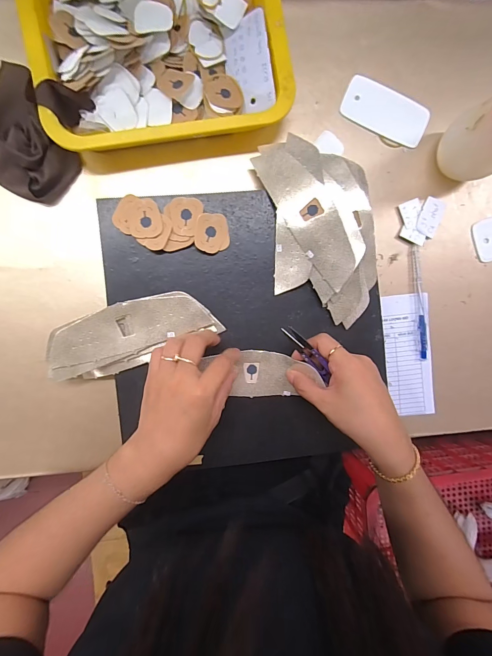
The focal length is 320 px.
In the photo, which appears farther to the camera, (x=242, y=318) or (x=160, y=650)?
(x=242, y=318)

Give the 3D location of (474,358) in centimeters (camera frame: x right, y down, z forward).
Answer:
(28.9, 3.8, 40.4)

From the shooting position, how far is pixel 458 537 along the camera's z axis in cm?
32.1

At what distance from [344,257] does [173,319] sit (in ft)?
0.629

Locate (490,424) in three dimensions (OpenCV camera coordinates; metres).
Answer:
(0.316, 0.124, 0.413)

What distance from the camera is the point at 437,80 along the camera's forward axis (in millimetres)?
379

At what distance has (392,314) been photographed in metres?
0.394

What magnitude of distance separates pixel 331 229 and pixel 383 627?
1.039 ft

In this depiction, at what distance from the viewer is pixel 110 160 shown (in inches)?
14.24

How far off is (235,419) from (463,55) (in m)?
0.507

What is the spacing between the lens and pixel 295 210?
13.38 inches

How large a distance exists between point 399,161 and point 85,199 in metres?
0.370

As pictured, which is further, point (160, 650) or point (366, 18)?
point (366, 18)

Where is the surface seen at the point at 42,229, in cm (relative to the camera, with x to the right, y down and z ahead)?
(-22.6, -10.9, 35.4)

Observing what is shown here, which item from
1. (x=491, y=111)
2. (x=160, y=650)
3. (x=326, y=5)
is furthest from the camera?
(x=326, y=5)

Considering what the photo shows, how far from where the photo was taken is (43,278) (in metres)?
0.357

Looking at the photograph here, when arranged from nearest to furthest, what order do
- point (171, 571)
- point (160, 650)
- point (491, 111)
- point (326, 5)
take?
point (160, 650) < point (171, 571) < point (491, 111) < point (326, 5)

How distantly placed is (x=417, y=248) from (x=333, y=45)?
0.253 metres

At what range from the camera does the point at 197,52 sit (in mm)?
343

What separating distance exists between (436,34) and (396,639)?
0.578 meters

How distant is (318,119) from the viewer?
0.374m

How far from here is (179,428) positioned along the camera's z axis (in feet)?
0.917

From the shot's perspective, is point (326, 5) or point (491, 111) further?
point (326, 5)
